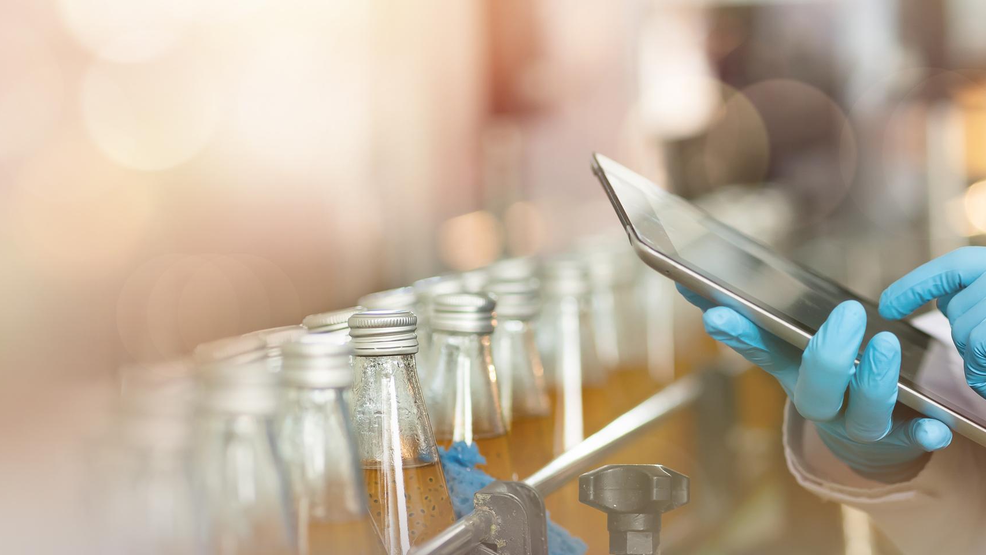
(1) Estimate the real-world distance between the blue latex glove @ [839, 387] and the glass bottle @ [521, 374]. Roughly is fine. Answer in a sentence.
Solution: It comes to 166 millimetres.
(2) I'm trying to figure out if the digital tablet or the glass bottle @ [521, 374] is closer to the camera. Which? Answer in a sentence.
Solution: Pretty sure it's the digital tablet.
